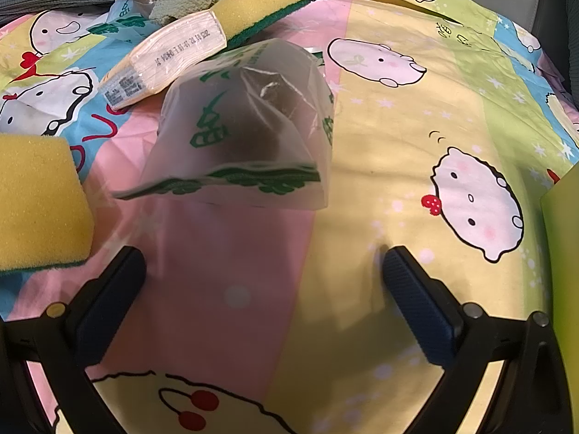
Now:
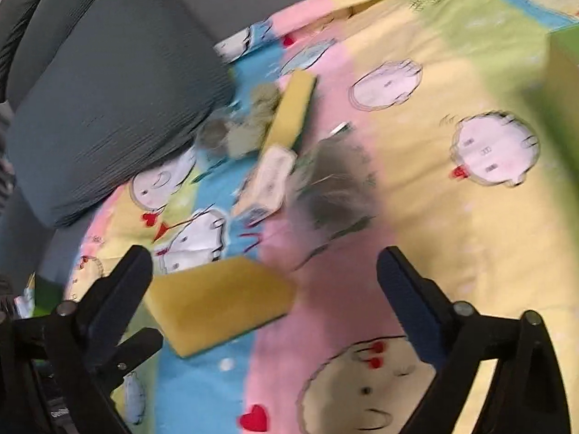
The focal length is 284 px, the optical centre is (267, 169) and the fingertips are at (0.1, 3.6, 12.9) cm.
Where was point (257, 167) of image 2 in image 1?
[169, 26]
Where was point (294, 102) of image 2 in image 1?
out of view
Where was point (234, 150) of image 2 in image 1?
[158, 11]
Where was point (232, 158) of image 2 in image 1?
[150, 19]
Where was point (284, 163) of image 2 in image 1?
[207, 41]
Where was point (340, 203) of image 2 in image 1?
[266, 124]
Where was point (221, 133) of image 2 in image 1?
out of view
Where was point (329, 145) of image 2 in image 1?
[291, 45]
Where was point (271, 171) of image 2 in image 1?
[182, 37]
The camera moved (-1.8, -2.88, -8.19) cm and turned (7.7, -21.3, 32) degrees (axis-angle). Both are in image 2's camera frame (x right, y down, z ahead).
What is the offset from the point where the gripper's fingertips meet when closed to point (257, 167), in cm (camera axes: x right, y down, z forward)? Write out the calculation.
In image 1: (169, 26)
Lens distortion: too large to triangulate
Depth by eye ~ 22.1 cm
Right of the camera = (x - centre x) * depth / focal length = (257 - 267) * 22.1 / 284 = -0.8 cm
Down from the camera = (y - centre y) * depth / focal length = (167 - 169) * 22.1 / 284 = -0.2 cm
From the fingertips = (right, down, depth) - fingertips = (-0.8, -0.2, 22.1) - (0.1, 3.6, 12.9) = (-0.9, -3.8, 9.2) cm
If I closed now, would that point be between the fingertips? no
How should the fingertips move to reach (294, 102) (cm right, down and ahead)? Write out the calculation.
In image 1: out of view, so can't triangulate
Depth by eye ~ 25.1 cm
Right of the camera = (x - centre x) * depth / focal length = (294 - 267) * 25.1 / 284 = 2.4 cm
Down from the camera = (y - centre y) * depth / focal length = (102 - 169) * 25.1 / 284 = -5.9 cm
From the fingertips = (right, down, depth) - fingertips = (2.4, -5.9, 25.1) - (0.1, 3.6, 12.9) = (2.3, -9.5, 12.2) cm
If I closed now, would that point be between the fingertips? no
